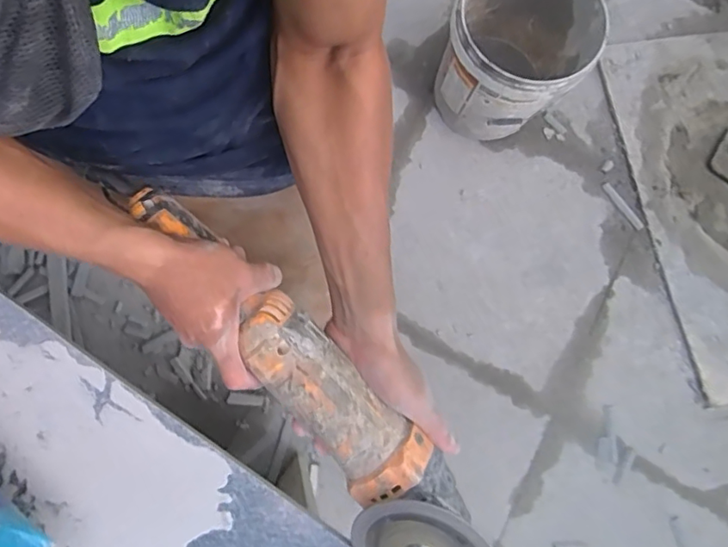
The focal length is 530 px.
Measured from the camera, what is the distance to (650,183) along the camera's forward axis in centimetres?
132.4

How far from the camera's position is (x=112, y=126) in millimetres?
369

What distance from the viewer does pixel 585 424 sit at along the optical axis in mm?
1234

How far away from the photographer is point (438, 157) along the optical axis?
4.318 feet

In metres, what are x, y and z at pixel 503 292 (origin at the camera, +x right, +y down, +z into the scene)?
(0.312, 0.036, 1.280)

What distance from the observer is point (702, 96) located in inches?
54.68

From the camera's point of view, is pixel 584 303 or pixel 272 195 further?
pixel 584 303

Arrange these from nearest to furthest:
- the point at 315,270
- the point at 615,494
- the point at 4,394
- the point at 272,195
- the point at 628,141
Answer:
1. the point at 4,394
2. the point at 272,195
3. the point at 315,270
4. the point at 615,494
5. the point at 628,141

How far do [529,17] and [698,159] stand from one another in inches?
20.60

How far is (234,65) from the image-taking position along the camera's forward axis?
37.4 centimetres

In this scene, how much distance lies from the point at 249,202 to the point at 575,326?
39.05 inches

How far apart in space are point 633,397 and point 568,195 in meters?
0.470

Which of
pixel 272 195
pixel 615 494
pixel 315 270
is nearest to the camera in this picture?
pixel 272 195

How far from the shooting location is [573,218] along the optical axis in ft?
4.345

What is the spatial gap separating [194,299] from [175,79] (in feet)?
0.500

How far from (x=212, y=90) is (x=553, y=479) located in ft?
3.708

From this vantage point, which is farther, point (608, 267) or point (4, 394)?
point (608, 267)

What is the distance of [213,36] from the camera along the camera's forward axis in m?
0.324

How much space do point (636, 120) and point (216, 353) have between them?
51.37 inches

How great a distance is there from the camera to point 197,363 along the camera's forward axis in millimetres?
1158

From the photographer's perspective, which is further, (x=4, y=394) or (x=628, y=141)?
(x=628, y=141)

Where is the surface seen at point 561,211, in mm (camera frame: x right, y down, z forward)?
(460, -156, 1326)

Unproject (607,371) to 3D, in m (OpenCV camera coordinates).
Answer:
(0.527, 0.208, 1.272)
